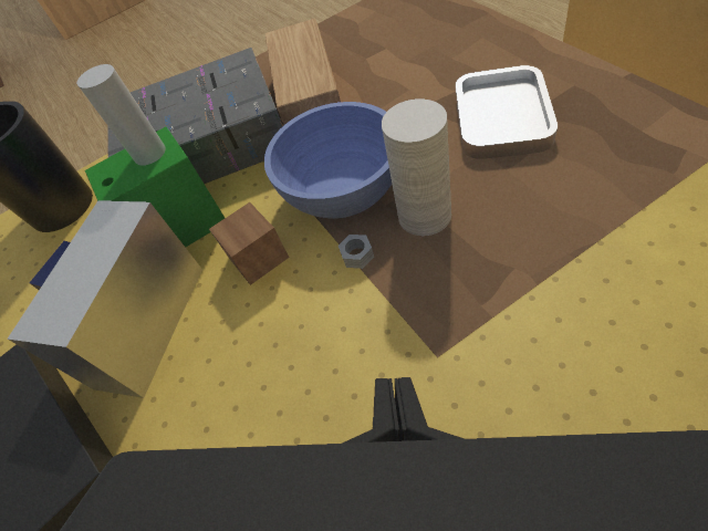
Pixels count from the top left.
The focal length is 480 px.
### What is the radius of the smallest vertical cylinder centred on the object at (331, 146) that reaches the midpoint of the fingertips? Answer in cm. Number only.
19

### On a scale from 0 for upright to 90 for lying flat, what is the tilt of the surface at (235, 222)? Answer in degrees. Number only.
90

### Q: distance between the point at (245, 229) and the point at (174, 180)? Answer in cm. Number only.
6

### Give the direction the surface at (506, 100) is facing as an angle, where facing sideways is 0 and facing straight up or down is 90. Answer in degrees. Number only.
90

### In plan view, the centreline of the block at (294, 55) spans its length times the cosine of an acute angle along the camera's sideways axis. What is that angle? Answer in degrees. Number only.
79

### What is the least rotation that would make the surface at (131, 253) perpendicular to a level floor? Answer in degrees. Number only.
0

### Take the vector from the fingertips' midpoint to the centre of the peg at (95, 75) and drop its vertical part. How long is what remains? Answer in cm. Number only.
24

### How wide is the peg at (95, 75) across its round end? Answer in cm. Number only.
2

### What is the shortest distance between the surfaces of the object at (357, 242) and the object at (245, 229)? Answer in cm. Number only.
4

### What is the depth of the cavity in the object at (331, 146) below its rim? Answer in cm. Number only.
4

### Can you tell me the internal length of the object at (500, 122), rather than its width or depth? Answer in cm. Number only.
8

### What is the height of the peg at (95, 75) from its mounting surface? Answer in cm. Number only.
6

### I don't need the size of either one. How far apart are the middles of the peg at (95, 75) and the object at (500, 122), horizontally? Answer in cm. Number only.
24

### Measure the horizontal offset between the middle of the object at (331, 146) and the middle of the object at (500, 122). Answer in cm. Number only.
13

